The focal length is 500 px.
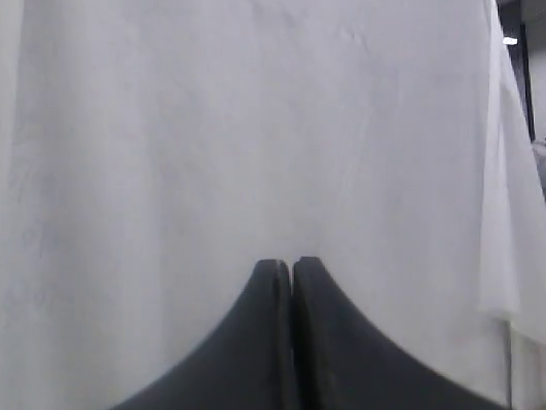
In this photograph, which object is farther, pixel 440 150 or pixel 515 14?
pixel 515 14

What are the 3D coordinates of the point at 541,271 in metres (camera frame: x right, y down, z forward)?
(0.589, 0.146, 1.112)

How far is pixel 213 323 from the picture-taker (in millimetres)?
753

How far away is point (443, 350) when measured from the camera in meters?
1.008

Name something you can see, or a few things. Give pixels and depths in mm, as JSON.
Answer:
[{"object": "white curtain", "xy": [217, 113], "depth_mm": 759}]

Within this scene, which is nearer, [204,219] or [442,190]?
[204,219]

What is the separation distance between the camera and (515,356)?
1098mm

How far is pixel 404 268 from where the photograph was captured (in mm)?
955

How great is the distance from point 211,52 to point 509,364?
901 mm

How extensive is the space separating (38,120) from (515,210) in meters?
0.955

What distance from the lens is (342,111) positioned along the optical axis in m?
0.888

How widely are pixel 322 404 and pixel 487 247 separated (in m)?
1.079

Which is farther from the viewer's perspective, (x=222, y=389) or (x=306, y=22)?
(x=306, y=22)

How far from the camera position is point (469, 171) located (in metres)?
1.065

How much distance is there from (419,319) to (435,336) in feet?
0.193

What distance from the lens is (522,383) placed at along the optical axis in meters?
1.110

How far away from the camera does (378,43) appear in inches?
36.93

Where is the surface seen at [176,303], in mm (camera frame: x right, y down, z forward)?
(-135, 138, 724)
